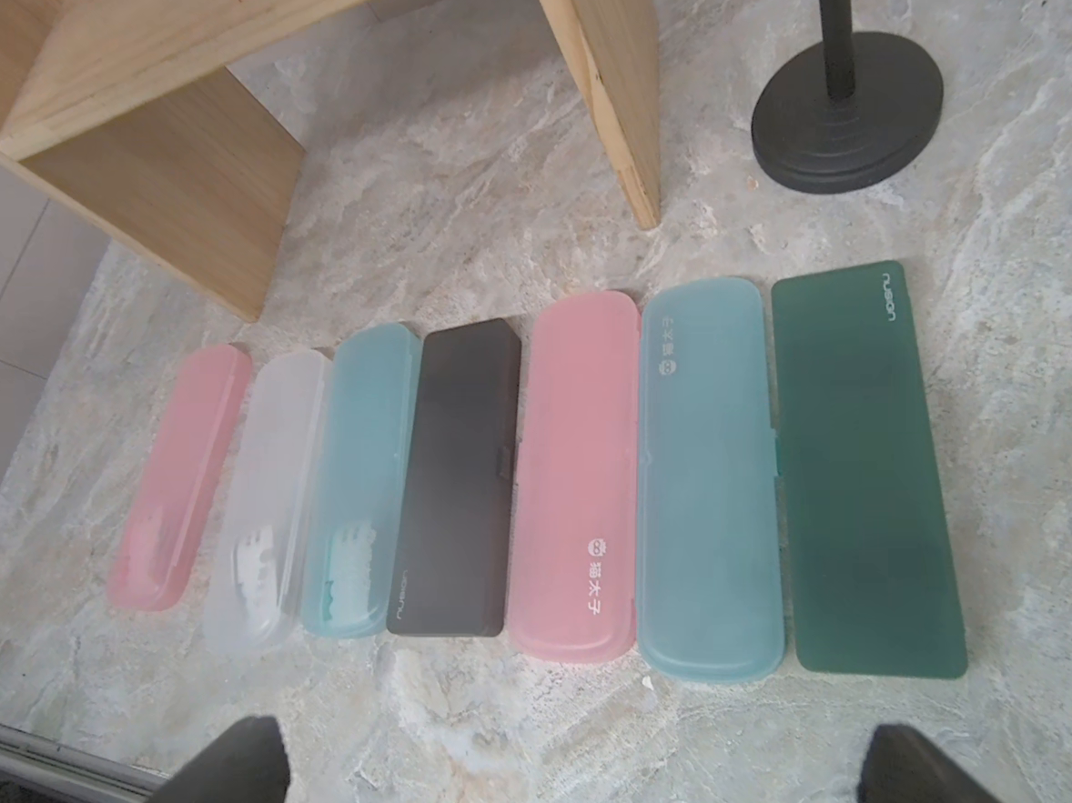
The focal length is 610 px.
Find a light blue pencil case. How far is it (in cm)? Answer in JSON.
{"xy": [375, 372], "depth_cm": 47.2}
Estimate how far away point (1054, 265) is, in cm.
32.1
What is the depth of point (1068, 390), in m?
0.30
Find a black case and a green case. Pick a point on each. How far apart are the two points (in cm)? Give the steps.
Black case: at (454, 535), depth ≈ 38.4 cm
Green case: at (873, 565), depth ≈ 28.8 cm
Difference in the image plane ≈ 21.6 cm
Depth difference = 38.4 − 28.8 = 9.6 cm
Distance = √(difference in the image plane² + depth difference²) = √(21.6² + 9.6²) = 23.6 cm
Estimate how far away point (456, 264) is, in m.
0.50
